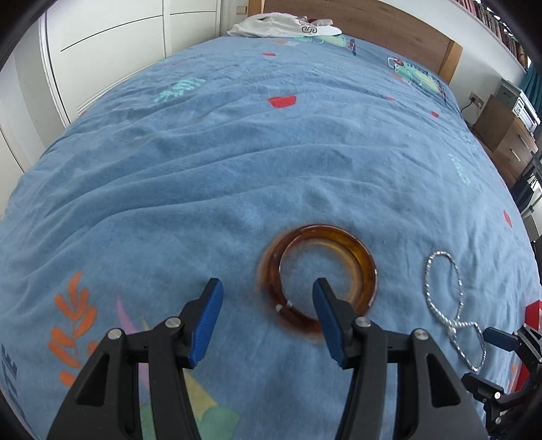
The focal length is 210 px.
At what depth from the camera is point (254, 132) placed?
0.20m

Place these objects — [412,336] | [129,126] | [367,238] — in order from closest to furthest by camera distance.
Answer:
1. [412,336]
2. [367,238]
3. [129,126]

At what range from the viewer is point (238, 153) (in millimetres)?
178

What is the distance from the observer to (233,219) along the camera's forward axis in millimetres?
145

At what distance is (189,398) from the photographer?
0.09 metres

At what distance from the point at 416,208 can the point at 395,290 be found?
0.09m

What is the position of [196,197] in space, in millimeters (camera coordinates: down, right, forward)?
(-24, -55, 153)

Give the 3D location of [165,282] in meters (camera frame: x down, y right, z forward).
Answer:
(0.035, -0.067, 0.121)

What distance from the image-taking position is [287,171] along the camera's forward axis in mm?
172

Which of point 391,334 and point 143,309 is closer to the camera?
point 391,334

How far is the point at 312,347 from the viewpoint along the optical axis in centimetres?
11.1

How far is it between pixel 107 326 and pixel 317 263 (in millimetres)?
157

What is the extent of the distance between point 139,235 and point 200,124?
0.449 feet

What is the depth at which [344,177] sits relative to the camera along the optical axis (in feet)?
0.58

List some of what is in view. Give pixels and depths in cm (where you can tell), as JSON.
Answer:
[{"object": "wooden headboard", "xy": [372, 24]}, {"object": "white cloth", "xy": [278, 25]}, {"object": "blue bedspread", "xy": [236, 162], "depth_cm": 16.8}, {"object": "amber bangle", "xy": [366, 268]}]

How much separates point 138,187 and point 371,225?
0.20 meters

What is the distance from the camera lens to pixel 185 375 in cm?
9.4

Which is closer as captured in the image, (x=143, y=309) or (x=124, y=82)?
(x=143, y=309)
